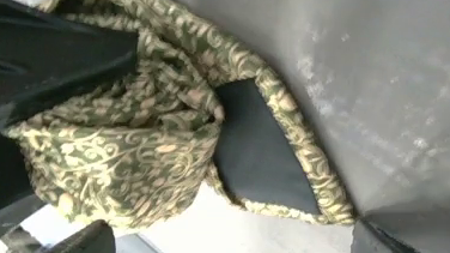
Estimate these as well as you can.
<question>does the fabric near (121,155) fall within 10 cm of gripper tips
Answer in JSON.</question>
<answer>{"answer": true}</answer>
